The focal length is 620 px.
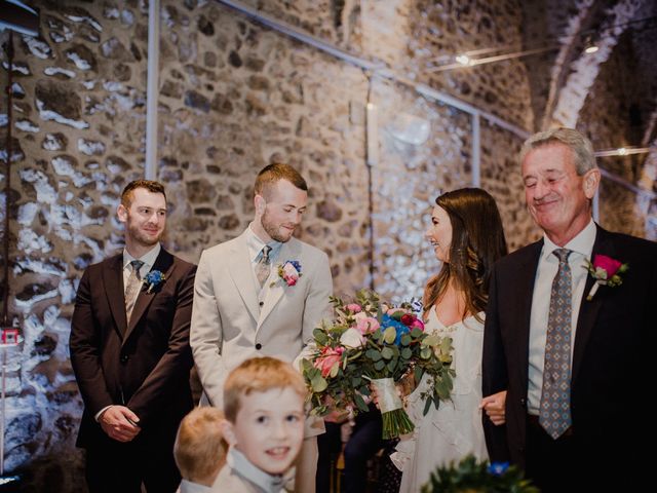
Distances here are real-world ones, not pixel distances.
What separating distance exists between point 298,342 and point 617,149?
6463 mm

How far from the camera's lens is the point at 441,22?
725 centimetres

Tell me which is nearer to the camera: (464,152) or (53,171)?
(53,171)

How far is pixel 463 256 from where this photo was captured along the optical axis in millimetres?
2848

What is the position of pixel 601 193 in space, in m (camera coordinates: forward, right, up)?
(8.20, 3.63, 0.70)

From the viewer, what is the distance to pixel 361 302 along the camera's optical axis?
101 inches

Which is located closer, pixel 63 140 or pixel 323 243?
pixel 63 140

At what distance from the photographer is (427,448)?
8.75 ft

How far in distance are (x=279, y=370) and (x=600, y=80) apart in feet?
26.0

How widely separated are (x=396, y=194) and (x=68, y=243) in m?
3.59

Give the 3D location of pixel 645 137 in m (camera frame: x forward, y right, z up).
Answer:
(7.81, 4.01, 1.39)

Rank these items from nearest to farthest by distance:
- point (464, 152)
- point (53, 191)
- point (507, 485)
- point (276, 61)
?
point (507, 485)
point (53, 191)
point (276, 61)
point (464, 152)

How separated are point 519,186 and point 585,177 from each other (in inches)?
267

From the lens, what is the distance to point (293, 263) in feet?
9.53

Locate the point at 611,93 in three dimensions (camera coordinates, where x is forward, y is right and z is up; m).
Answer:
(8.15, 3.74, 2.02)

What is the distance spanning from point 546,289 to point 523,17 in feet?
25.0

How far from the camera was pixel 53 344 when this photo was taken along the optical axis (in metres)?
3.61

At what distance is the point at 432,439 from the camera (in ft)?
8.74

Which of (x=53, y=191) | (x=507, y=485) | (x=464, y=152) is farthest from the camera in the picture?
(x=464, y=152)

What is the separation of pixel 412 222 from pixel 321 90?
1.84 meters

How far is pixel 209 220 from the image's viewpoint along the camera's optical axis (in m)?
4.54

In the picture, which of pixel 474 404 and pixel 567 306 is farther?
pixel 474 404

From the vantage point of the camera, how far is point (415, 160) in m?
6.76
